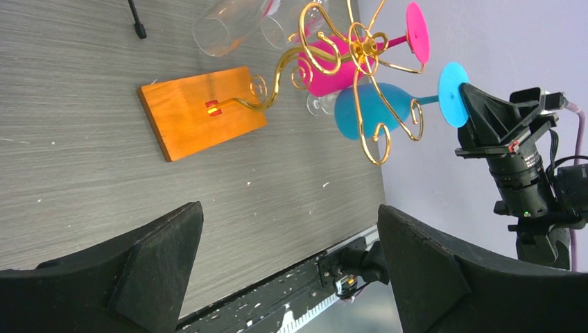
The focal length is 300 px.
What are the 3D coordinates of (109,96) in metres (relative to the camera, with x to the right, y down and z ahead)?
(-0.264, -0.102, 0.424)

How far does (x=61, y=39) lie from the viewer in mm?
390

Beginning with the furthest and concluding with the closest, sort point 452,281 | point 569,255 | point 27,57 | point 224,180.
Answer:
point 224,180, point 569,255, point 27,57, point 452,281

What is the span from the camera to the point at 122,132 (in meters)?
0.432

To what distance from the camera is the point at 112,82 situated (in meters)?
0.429

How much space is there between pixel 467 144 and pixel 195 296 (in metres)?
0.466

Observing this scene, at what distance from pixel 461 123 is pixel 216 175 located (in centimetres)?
38.9

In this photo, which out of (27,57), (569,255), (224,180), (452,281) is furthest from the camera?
(224,180)

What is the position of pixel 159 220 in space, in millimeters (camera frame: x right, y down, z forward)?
(-51, 20, 112)

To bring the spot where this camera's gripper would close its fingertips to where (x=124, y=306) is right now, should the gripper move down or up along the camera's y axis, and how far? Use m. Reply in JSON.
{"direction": "down", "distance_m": 0.019}

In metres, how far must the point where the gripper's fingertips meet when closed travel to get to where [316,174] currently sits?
0.582

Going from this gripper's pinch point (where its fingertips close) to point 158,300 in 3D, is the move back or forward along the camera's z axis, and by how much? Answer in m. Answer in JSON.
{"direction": "back", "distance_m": 0.050}

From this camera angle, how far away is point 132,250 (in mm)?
84

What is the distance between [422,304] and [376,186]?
85.5 cm

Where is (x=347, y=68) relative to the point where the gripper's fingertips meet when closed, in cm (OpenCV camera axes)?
(8.0, -16.1, 28.1)

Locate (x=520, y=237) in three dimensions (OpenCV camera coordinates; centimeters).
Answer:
(31.2, 9.7, 40.8)

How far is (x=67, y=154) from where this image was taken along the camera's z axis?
1.262ft

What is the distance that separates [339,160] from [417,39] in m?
0.449

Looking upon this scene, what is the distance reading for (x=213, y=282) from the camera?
51.3 cm

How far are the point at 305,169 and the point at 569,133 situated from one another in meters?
0.599

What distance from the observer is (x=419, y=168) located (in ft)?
3.000

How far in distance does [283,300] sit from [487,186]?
2.003ft

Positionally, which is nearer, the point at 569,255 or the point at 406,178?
the point at 569,255

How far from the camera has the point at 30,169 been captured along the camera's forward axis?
35.7cm

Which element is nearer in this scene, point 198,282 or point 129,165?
point 129,165

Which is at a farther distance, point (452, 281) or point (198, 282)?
point (198, 282)

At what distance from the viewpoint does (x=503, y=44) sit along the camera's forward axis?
727 mm
